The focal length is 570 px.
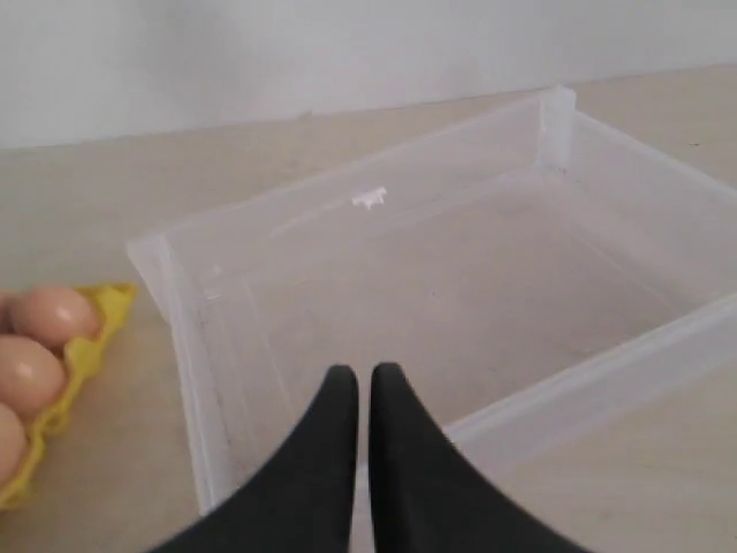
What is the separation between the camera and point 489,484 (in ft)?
0.248

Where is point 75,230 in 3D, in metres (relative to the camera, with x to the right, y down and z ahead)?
(-0.288, -0.021, 0.565)

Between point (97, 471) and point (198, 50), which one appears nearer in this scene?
point (97, 471)

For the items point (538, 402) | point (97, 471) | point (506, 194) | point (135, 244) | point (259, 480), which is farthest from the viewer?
point (506, 194)

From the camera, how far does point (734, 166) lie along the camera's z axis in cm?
44.8

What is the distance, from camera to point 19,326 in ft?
1.123

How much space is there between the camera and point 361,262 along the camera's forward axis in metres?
0.439

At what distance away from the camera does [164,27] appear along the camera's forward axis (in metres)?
0.654

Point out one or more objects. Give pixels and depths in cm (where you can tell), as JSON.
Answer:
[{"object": "clear box", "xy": [195, 379]}, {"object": "brown eggs", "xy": [52, 316], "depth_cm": 34.2}]

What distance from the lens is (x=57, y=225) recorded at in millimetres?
582

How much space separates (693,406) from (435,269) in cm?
18.2

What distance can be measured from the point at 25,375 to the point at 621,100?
0.557 meters

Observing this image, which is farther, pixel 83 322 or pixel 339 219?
pixel 339 219

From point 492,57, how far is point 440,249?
29.5 cm

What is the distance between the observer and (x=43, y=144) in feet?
2.584

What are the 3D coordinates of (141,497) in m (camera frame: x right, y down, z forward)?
(-0.118, 0.128, 0.300)

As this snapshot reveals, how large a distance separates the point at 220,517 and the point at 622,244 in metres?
0.389

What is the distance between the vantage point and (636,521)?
0.832 ft
